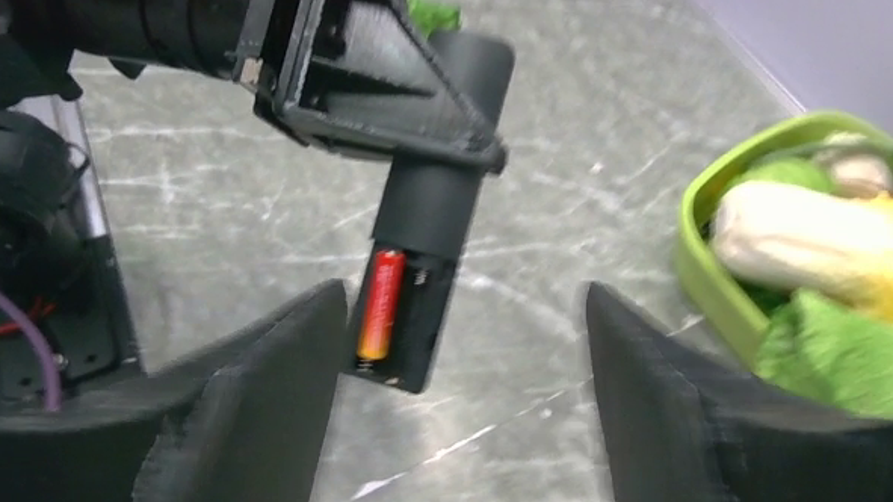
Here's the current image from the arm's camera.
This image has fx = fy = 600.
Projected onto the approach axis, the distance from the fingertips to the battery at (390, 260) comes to 57 mm.
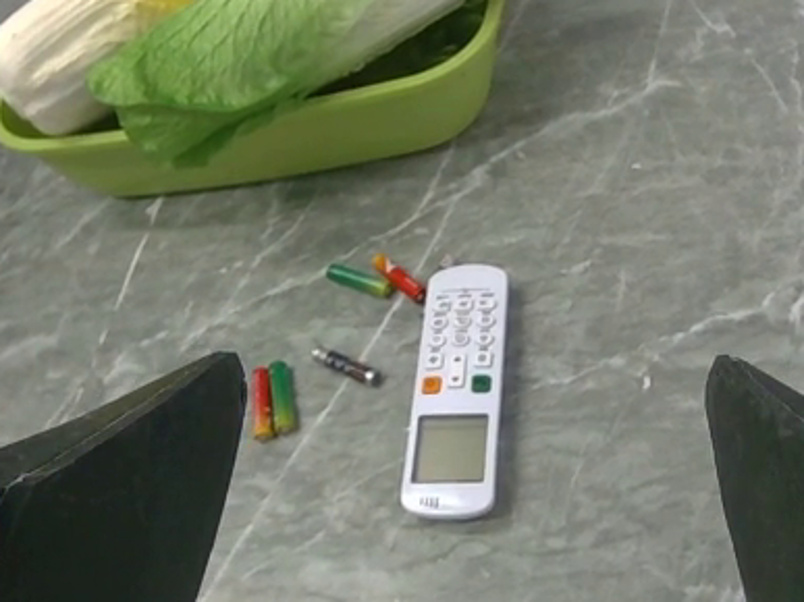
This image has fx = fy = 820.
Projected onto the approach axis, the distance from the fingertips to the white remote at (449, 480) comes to 95 mm.
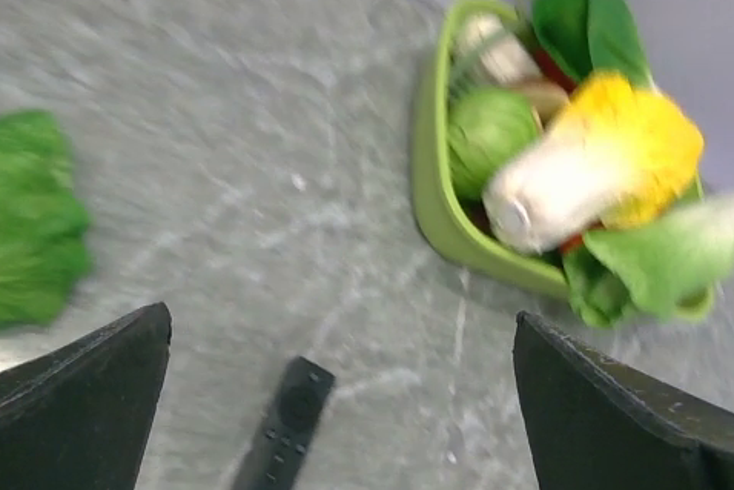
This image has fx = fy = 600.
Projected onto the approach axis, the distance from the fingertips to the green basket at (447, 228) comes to 252 mm.
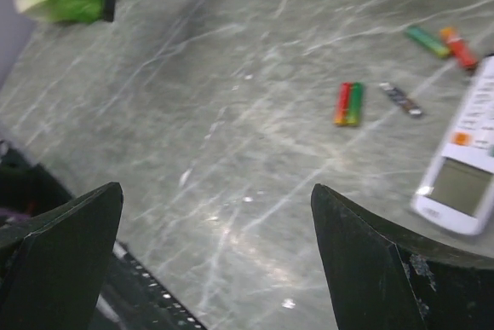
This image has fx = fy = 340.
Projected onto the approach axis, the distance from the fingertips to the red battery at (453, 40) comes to 182 mm.
